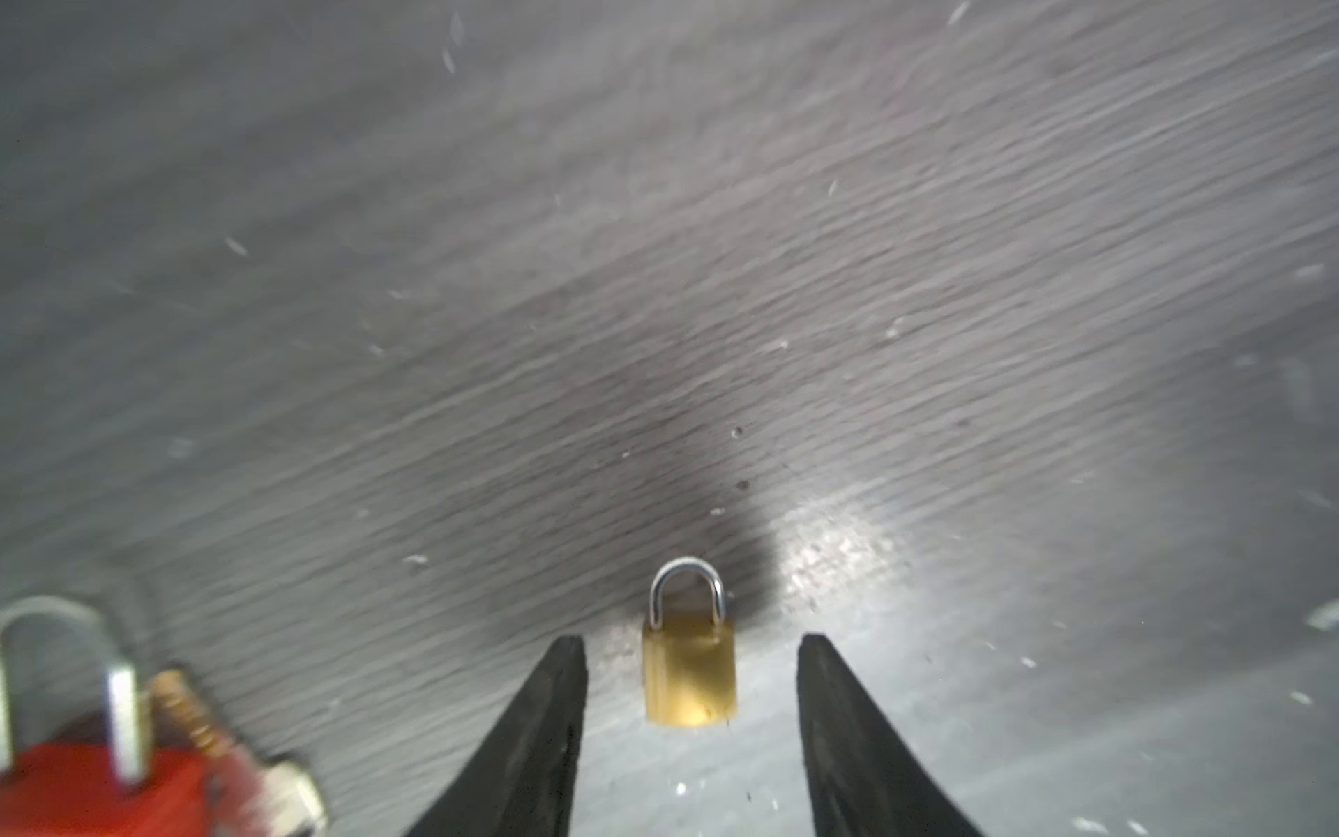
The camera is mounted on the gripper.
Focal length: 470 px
Would you mind estimating how wide the small brass padlock at (685, 640) is in inches? 0.8
What's the distance to the key at (267, 803) from the camera position in inches? 4.4
What's the depth of the red padlock at (146, 803) in this frame in inches? 3.9
